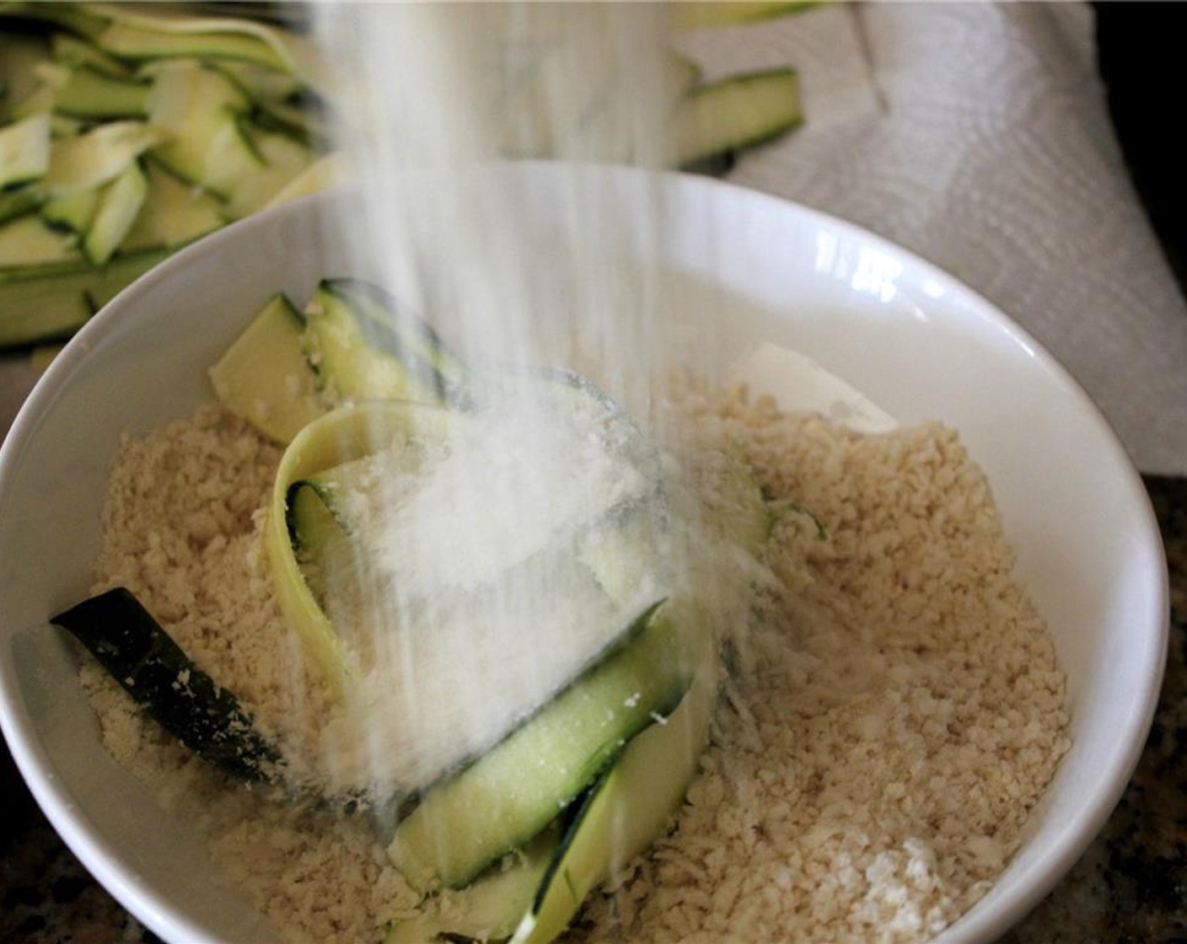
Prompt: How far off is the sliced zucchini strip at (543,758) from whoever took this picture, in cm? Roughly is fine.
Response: 35 centimetres

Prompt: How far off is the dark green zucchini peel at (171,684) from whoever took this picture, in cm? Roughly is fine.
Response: 37 centimetres

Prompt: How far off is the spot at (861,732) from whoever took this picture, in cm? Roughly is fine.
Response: 37 centimetres

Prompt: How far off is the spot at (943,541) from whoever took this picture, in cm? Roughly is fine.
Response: 42 centimetres

